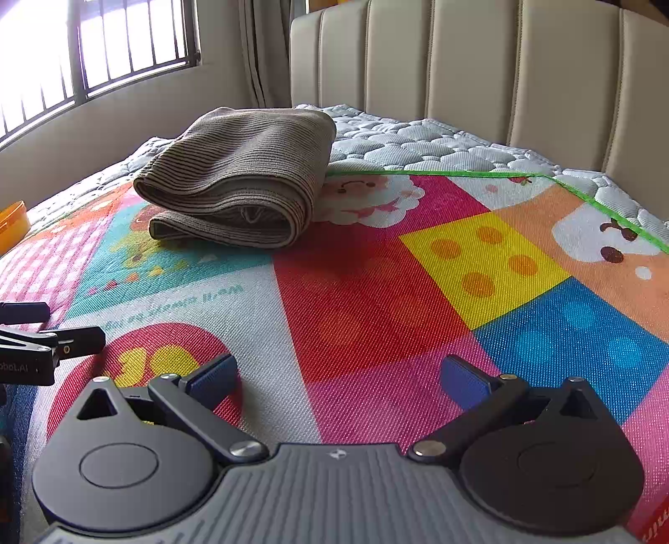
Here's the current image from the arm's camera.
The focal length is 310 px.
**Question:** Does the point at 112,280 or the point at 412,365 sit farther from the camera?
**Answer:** My answer is the point at 112,280.

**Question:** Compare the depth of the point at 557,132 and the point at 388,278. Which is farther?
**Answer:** The point at 557,132 is further.

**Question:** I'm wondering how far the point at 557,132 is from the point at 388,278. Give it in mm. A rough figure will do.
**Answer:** Around 443 mm, point to point.

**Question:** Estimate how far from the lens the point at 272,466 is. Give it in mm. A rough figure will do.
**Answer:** It's 52 mm away.

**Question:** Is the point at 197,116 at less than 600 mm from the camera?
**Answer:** no

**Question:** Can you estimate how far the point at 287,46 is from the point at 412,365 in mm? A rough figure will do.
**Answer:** approx 1851 mm

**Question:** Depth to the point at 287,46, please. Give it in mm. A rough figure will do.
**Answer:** It's 1366 mm away.

